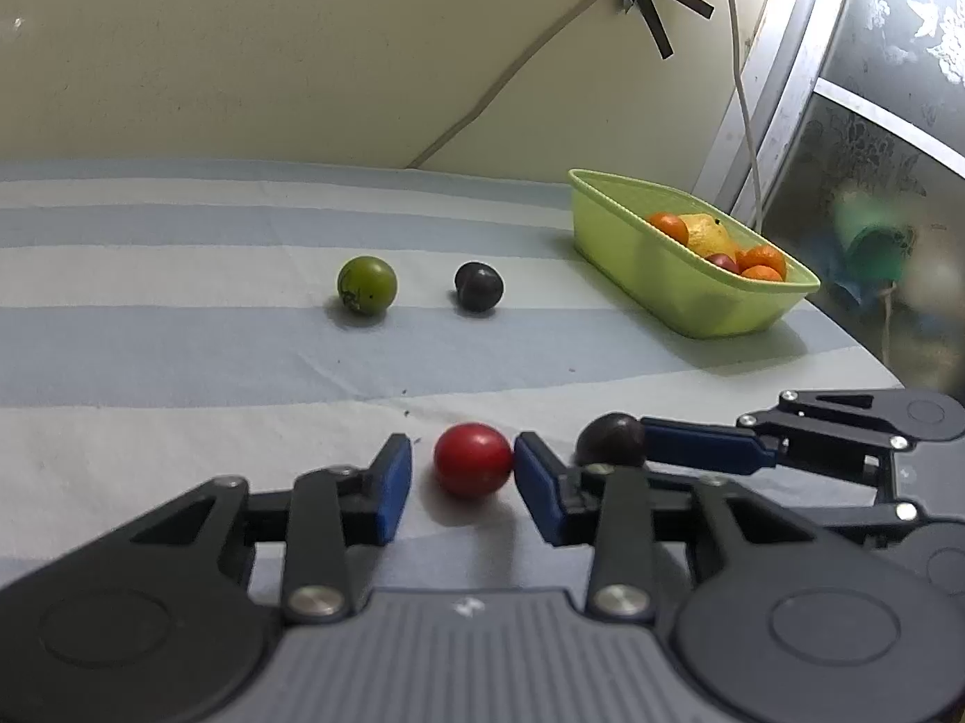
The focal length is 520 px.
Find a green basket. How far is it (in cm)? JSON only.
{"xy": [685, 293], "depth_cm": 29.4}
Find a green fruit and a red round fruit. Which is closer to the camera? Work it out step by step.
Green fruit: pixel (367, 284), depth ≈ 22.7 cm
Red round fruit: pixel (474, 458), depth ≈ 15.3 cm
Depths: 15.3 < 22.7
Answer: red round fruit
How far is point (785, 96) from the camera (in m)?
0.57
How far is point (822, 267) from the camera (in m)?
0.58
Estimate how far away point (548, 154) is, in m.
0.55
